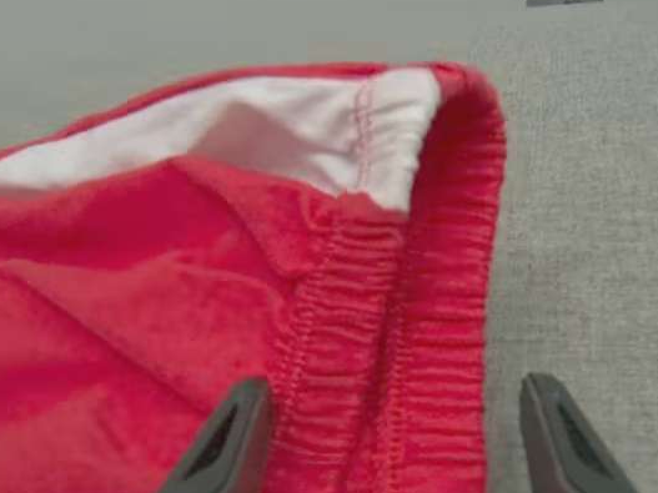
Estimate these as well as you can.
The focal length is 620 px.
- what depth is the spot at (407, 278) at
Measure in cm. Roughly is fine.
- 12 cm
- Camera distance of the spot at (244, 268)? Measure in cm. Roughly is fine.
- 14 cm
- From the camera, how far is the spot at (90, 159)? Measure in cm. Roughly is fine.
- 17 cm
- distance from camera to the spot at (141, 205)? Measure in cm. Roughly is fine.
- 15 cm
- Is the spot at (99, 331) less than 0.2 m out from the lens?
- yes
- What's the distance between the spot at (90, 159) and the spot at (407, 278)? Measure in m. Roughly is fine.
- 0.09 m
